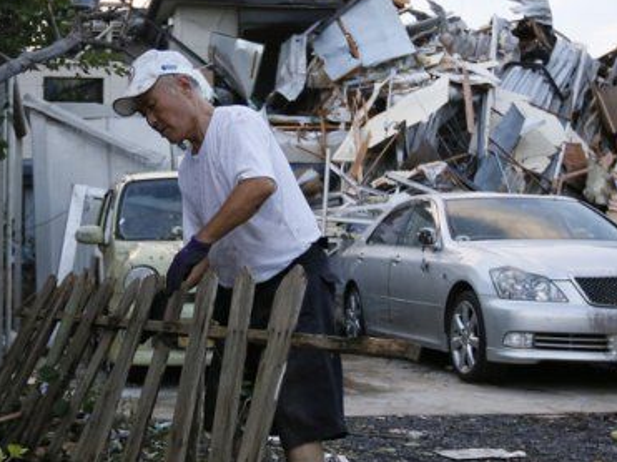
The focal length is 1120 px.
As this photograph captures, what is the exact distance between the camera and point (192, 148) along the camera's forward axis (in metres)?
4.11

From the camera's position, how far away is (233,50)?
20699 mm

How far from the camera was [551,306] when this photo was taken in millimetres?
8383

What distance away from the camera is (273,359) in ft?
11.8

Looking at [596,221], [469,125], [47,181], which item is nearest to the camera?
[596,221]

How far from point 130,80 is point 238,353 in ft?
3.47

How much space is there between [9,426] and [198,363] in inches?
55.6

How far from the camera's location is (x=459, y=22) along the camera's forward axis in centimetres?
2279

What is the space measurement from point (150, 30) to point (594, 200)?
956cm

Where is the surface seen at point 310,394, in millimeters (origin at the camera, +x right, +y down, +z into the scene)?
(6, 555, 3792)

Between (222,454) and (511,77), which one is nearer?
(222,454)

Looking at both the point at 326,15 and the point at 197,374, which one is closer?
the point at 197,374

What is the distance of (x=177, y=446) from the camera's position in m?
3.70

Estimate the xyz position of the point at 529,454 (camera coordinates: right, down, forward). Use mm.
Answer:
(1221, 1235, 6141)

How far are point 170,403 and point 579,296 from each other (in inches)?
124

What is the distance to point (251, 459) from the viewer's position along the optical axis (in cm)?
351

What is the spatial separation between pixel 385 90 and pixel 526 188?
307cm

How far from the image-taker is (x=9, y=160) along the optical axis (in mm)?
8746

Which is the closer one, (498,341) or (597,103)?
(498,341)

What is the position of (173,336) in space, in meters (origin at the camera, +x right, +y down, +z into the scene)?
(-0.47, 0.37, 3.96)

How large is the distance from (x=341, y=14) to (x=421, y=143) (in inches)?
158

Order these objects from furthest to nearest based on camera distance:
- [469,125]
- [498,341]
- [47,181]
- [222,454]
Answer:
1. [469,125]
2. [47,181]
3. [498,341]
4. [222,454]

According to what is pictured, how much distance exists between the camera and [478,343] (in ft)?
28.9
